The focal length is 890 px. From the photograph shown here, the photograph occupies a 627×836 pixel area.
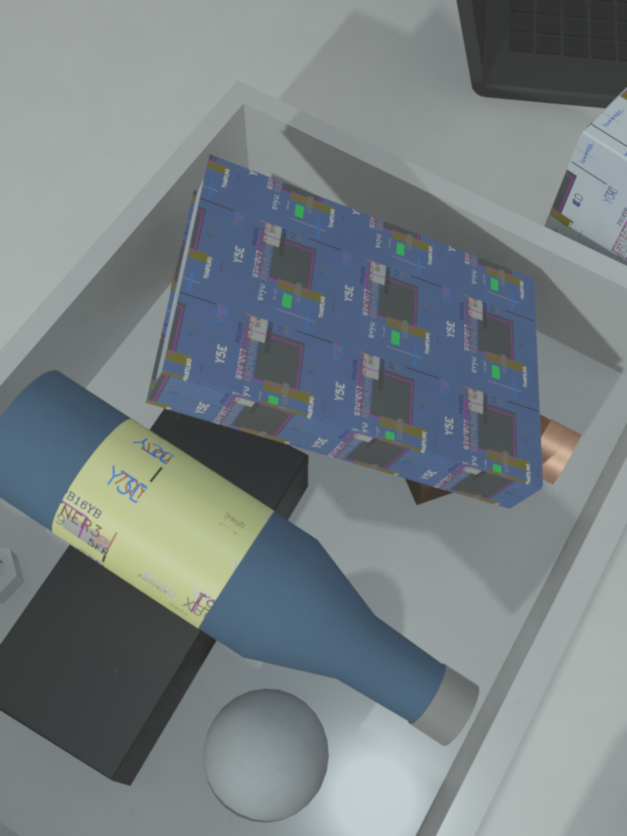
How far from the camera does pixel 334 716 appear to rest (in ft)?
1.443

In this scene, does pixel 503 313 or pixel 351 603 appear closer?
pixel 351 603

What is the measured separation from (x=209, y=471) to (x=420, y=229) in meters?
0.212

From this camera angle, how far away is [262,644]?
36.8 centimetres

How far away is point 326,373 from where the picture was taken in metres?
0.393

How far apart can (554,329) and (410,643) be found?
0.226 m

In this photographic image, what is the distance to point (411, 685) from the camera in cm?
37.6

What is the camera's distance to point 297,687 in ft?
1.462

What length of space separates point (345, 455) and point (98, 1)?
1.441 feet

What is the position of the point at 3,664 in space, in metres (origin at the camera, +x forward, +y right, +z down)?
(0.403, -0.140, 0.111)

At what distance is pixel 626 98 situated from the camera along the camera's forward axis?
1.447ft

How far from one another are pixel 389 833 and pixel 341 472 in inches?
7.18

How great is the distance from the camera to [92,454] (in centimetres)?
36.8

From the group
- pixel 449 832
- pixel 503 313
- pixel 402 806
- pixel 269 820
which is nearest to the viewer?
pixel 449 832

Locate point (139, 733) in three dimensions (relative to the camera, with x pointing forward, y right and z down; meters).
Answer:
(0.392, -0.076, 0.138)

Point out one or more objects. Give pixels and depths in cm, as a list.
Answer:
- bottle (211, 552): 36.4 cm
- ball (265, 755): 37.9 cm

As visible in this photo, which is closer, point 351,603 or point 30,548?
point 351,603

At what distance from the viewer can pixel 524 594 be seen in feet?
1.531
